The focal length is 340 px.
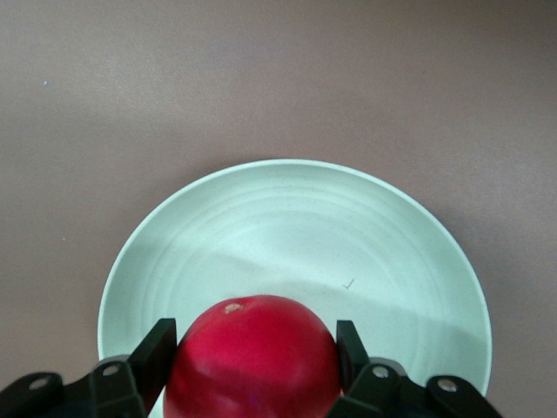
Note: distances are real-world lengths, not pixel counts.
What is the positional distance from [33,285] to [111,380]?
0.541 feet

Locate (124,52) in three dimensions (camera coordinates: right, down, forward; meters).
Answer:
(-0.094, -0.095, 0.202)

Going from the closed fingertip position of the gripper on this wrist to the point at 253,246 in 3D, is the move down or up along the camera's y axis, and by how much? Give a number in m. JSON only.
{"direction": "up", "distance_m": 0.037}

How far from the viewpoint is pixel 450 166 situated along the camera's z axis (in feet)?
0.653

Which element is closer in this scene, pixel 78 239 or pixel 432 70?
pixel 432 70

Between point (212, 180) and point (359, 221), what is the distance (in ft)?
0.289

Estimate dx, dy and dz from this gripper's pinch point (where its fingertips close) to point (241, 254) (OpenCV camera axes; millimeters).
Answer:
(-13, -32, 45)

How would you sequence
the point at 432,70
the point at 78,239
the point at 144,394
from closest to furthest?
the point at 144,394 → the point at 432,70 → the point at 78,239

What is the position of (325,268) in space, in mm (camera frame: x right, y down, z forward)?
(28, 36, 207)

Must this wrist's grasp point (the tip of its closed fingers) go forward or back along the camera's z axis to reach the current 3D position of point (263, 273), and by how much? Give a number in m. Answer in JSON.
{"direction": "forward", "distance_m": 0.046}

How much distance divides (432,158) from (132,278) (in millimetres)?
193

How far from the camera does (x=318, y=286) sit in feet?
0.687

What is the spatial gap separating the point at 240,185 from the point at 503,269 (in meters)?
0.168

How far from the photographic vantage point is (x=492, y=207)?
201 millimetres

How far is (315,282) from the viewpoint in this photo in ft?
0.686

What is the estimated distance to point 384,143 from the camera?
0.199 m

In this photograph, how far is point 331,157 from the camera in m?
0.203

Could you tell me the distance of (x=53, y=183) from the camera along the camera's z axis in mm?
215

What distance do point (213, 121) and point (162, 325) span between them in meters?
0.120

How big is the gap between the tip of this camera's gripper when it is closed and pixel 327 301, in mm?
61

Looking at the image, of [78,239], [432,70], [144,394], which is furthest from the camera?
[78,239]

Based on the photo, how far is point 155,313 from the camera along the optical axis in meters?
0.215

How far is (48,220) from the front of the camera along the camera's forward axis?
21.8cm

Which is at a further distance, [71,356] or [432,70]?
[71,356]

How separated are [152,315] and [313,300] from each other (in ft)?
0.339

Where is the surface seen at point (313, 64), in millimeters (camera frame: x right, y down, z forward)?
(19, -85, 196)

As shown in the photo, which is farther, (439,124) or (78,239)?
(78,239)
